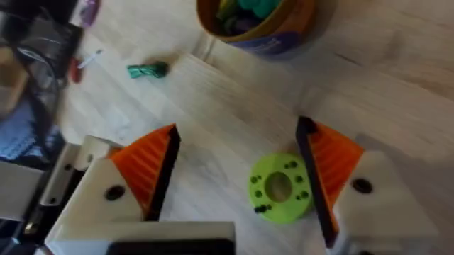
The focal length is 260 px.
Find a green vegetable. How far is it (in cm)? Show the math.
Position in the image: (147, 70)
Endpoints: (129, 73), (168, 68)
Size in pixels = √((168 - 129)² + (73 - 68)²) = 39 px
True size ≈ 8.0 cm
Distance = focal length · true size / size in pixels = 260 · 8.0 / 39 = 53.3 cm
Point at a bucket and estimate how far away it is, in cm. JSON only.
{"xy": [262, 25], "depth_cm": 29.0}
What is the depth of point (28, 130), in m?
0.715
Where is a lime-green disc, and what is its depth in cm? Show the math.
Position in the image: (278, 187)
Endpoints: (277, 154), (282, 222)
Size in pixels = √((282 - 277)² + (222 - 154)²) = 68 px
True size ≈ 8.7 cm
Distance = focal length · true size / size in pixels = 260 · 8.7 / 68 = 33.3 cm
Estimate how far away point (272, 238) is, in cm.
35.0
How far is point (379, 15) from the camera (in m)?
0.334
